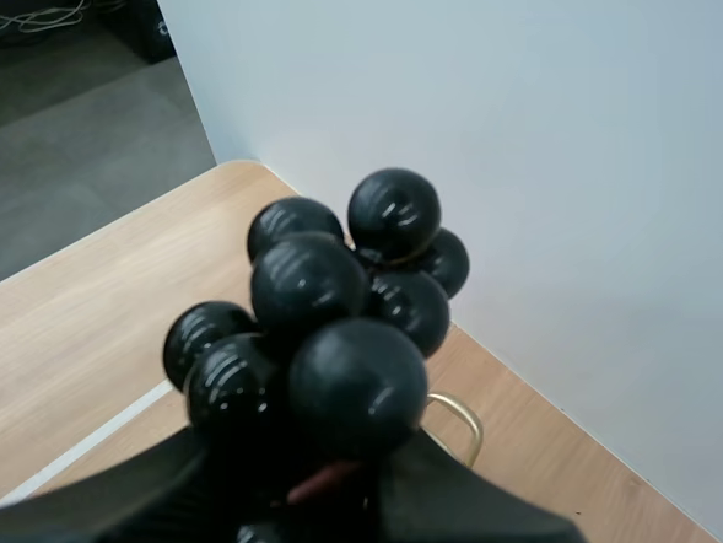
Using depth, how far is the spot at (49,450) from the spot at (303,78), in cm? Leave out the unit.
39.1
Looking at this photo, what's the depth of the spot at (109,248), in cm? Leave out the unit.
53.8
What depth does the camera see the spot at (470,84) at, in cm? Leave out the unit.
29.3
